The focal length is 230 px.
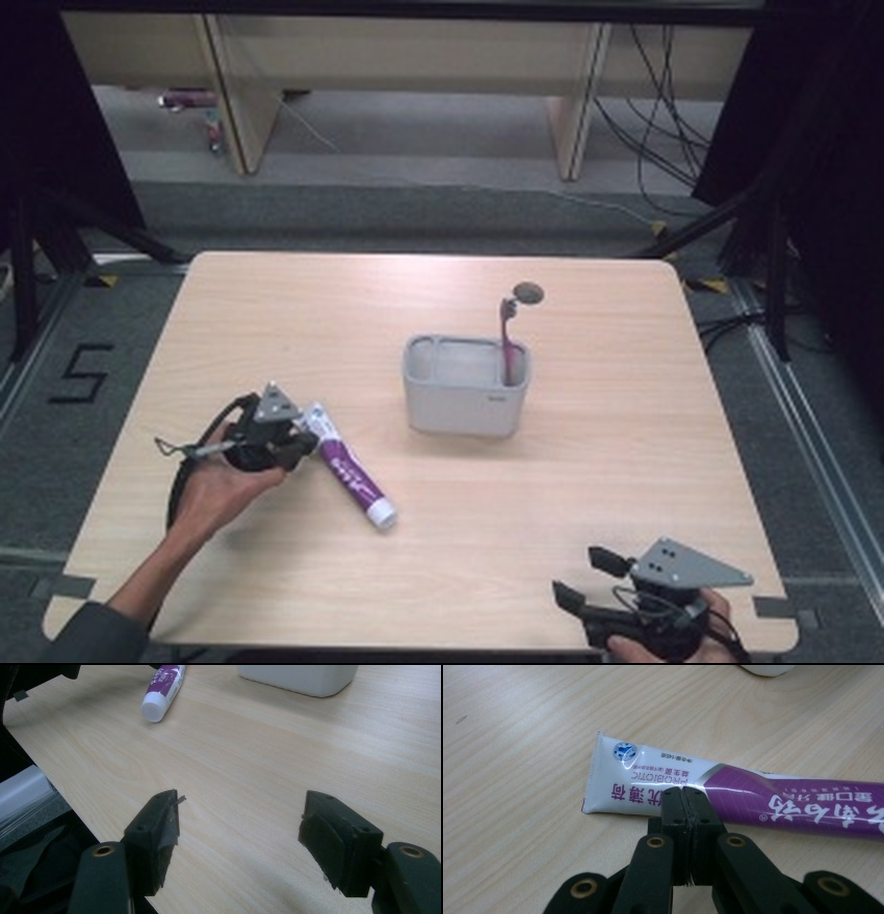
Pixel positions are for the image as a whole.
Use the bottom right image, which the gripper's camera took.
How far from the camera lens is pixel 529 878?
115 millimetres

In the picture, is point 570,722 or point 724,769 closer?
point 724,769

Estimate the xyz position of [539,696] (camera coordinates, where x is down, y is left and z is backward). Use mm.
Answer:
(-70, 94, -170)

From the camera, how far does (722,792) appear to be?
0.314 feet

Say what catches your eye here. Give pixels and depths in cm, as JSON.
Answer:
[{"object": "tube", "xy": [780, 805], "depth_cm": 10.4}]

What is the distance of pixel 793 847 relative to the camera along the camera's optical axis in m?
0.114

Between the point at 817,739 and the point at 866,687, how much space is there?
61mm

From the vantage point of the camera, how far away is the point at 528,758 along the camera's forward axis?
146 mm

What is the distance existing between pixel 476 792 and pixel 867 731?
0.811ft

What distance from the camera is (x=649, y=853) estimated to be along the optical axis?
6.5 cm

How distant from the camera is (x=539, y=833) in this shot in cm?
12.5

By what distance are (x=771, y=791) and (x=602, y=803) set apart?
8.4 centimetres

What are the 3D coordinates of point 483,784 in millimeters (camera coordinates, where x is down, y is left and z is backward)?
(-3, 112, -140)

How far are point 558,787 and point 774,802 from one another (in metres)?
0.118

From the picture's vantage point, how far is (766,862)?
6.1 centimetres

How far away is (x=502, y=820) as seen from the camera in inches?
5.08

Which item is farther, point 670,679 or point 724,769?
point 670,679

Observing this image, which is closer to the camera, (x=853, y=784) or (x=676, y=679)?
(x=853, y=784)
